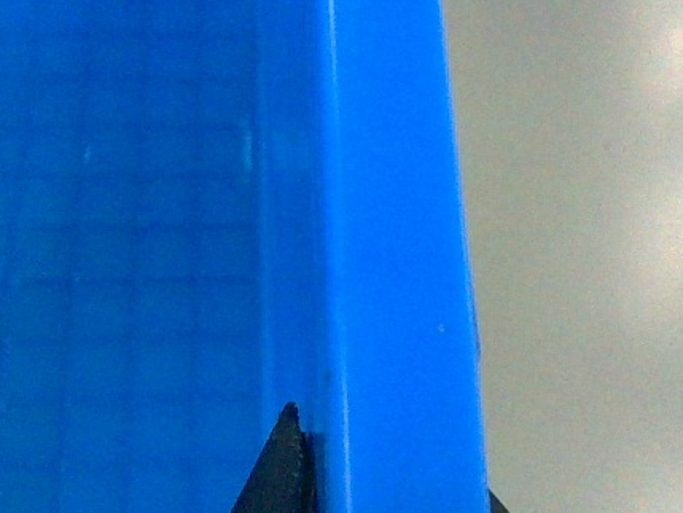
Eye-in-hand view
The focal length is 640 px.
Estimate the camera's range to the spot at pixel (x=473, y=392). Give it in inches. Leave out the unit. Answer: 2.7
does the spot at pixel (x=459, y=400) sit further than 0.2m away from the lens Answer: nope
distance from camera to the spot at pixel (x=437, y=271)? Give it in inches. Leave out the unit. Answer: 2.8
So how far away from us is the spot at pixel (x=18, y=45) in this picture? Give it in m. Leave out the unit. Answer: 0.245
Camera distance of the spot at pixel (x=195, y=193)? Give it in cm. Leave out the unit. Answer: 23.7
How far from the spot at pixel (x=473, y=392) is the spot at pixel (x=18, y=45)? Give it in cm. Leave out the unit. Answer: 24.7
